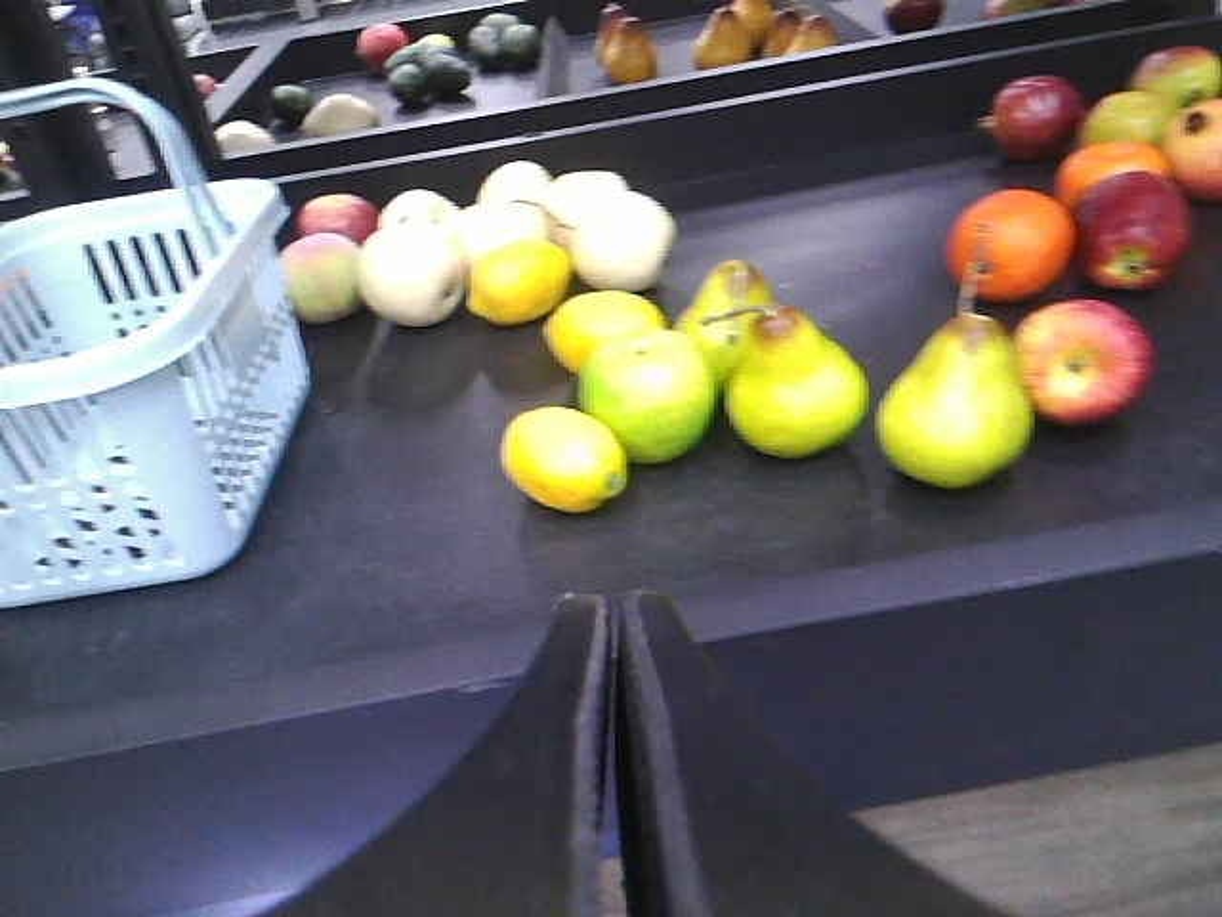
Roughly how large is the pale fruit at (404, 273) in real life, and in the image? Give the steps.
True size ≈ 8.3 cm
Edges: (359, 273), (464, 273)
Apparent size = 464 - 359 = 105 px
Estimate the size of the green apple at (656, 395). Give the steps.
True size ≈ 8.2 cm
Edges: (605, 342), (699, 440)
Apparent size = sqrt((699 - 605)^2 + (440 - 342)^2) = 136 px
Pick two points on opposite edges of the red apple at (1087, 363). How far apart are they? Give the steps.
True size ≈ 6.7 cm
Edges: (1072, 300), (1101, 419)
Apparent size = sqrt((1101 - 1072)^2 + (419 - 300)^2) = 122 px
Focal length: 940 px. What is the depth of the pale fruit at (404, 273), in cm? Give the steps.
Distance = focal length * true size / apparent size = 940 * 8.3 / 105 = 74.3 cm
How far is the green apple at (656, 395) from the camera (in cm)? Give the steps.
Distance = focal length * true size / apparent size = 940 * 8.2 / 136 = 56.7 cm
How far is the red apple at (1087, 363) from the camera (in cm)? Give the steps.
Distance = focal length * true size / apparent size = 940 * 6.7 / 122 = 51.6 cm
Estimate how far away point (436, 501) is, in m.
0.57
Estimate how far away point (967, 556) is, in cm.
36.5
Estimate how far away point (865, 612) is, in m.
0.35
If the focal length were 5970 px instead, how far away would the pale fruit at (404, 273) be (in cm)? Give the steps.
Distance = focal length * true size / apparent size = 5970 * 8.3 / 105 = 471.9 cm
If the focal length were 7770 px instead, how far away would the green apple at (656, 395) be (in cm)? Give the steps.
Distance = focal length * true size / apparent size = 7770 * 8.2 / 136 = 468.5 cm
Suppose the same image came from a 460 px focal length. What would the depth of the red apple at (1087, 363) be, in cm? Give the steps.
Distance = focal length * true size / apparent size = 460 * 6.7 / 122 = 25.3 cm
